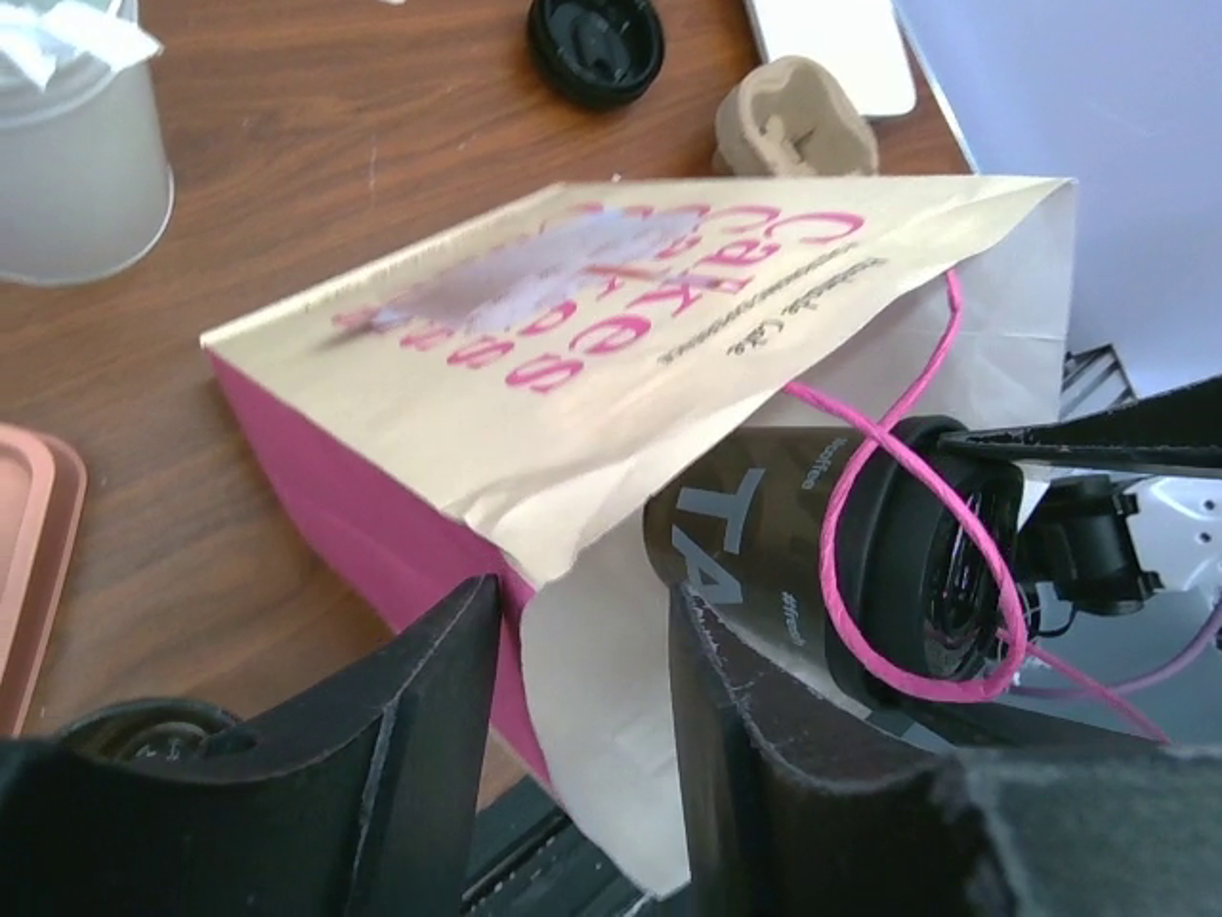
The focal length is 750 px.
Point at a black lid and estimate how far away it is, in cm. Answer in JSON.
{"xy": [600, 48], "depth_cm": 48.3}
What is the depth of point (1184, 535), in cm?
42.2
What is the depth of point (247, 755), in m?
0.063
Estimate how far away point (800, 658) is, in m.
0.213
